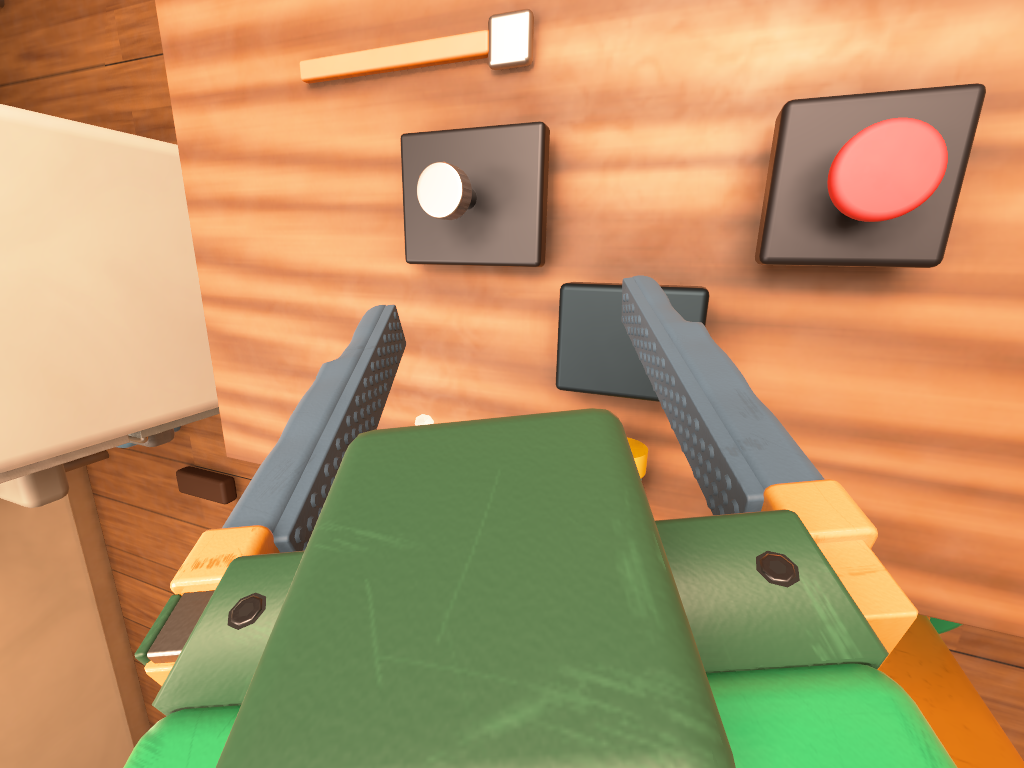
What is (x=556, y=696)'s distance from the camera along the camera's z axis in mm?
28

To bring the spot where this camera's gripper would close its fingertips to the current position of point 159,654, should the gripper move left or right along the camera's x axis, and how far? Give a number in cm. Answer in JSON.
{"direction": "left", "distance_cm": 4.9}

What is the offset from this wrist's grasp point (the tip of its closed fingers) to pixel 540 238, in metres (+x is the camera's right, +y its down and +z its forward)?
(0.022, -0.082, 0.174)

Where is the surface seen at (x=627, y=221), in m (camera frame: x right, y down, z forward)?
(0.086, -0.121, 0.339)

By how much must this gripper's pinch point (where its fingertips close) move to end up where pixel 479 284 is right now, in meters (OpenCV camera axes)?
(-0.027, -0.060, 0.227)

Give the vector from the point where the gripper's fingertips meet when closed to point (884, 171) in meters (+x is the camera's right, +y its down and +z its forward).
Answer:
(0.179, -0.076, 0.052)

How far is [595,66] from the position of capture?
0.32m

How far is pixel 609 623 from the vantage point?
31mm

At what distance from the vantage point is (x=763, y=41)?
286 millimetres

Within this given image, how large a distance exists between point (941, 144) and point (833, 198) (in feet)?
0.14

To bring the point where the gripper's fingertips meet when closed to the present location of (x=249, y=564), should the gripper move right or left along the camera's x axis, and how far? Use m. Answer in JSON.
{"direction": "left", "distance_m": 0.037}

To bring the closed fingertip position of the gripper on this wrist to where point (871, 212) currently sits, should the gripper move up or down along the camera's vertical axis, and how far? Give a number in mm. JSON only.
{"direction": "up", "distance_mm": 58}

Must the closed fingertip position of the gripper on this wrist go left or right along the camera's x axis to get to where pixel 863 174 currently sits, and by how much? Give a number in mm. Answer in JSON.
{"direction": "right", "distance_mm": 171}

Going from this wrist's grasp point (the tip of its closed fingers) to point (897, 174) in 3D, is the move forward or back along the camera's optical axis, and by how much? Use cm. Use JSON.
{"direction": "forward", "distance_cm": 5.0}

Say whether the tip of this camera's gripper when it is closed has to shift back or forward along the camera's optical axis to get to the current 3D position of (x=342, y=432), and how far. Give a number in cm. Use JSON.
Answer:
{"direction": "back", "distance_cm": 5.8}

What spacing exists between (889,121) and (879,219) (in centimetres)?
4.4

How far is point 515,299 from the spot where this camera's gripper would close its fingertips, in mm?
223

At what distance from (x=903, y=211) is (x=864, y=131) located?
43mm

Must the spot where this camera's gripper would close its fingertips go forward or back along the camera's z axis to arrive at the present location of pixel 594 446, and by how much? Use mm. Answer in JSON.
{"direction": "back", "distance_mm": 121}

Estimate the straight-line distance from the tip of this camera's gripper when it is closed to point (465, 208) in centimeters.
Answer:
18.4
